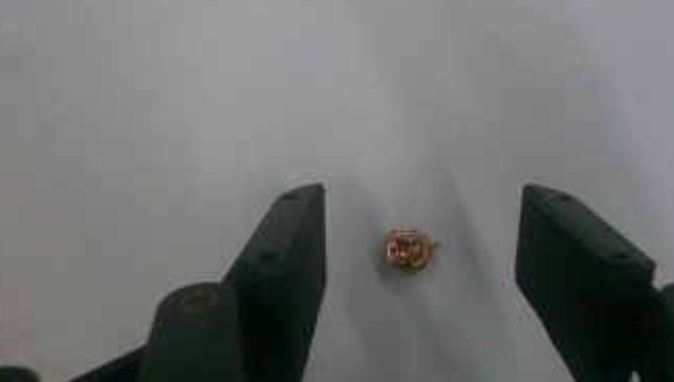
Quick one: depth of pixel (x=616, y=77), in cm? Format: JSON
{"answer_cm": 12.4}
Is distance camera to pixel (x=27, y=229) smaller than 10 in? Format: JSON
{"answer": true}
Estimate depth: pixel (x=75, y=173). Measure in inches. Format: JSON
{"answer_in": 5.1}
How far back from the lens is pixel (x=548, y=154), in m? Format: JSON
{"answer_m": 0.124}
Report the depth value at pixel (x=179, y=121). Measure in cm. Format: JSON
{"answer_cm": 12.9}
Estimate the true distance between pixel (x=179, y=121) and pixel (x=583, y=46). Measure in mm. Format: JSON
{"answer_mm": 118}
